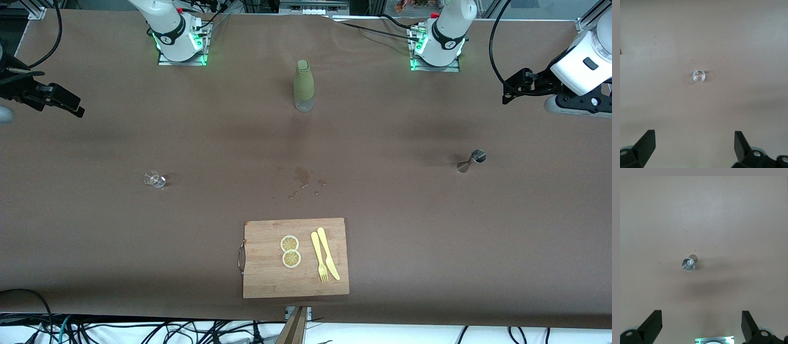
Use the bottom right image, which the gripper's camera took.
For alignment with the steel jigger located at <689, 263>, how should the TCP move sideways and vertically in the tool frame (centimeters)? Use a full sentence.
To face the steel jigger located at <689, 263> head-on, the hand should translate 7.0cm left and 2.4cm up.
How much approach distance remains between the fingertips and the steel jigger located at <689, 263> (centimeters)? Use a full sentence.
Moving straight along its axis, the tool tip reaches the level of the steel jigger located at <689, 263> after 33.6cm.
